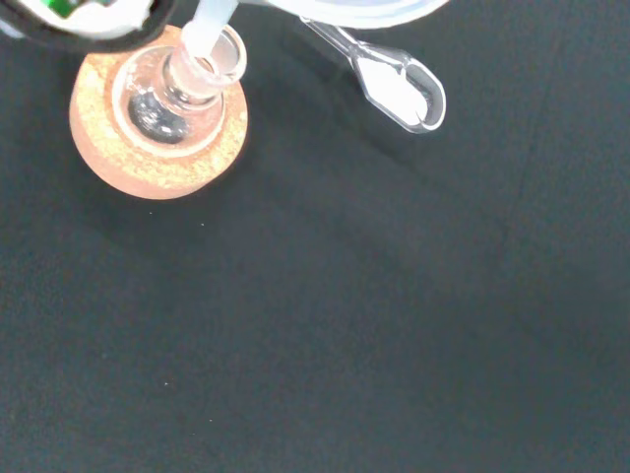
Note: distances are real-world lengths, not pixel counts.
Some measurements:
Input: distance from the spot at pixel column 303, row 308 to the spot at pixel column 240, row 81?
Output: It comes to 13.0 centimetres.
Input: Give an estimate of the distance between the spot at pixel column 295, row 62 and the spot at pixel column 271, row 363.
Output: Just about 17.1 centimetres.
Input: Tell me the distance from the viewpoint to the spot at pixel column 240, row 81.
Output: That's 33.2 centimetres.
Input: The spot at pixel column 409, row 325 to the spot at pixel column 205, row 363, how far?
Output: It's about 12.9 centimetres.
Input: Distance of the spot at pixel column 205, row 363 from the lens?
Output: About 30.4 centimetres.
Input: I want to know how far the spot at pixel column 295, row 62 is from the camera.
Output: Depth: 34.9 centimetres.
